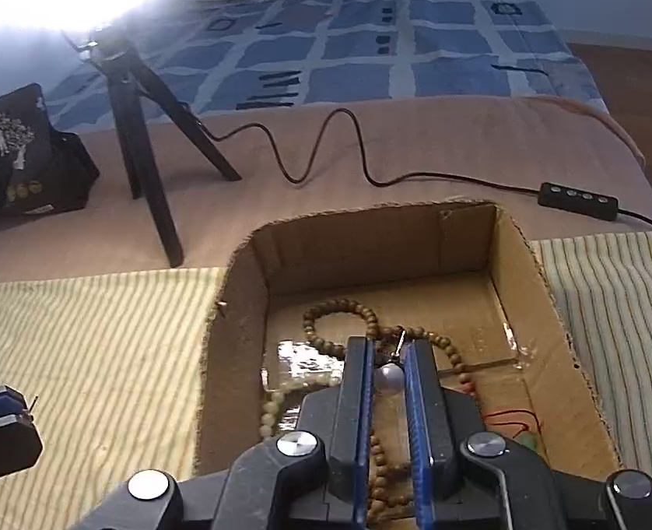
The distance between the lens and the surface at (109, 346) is 33.4 centimetres.
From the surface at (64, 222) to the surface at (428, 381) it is 48.3 centimetres.
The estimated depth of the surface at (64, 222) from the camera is 46.7 centimetres.
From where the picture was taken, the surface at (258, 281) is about 31.5 centimetres away.
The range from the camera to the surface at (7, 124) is 41.3 centimetres.
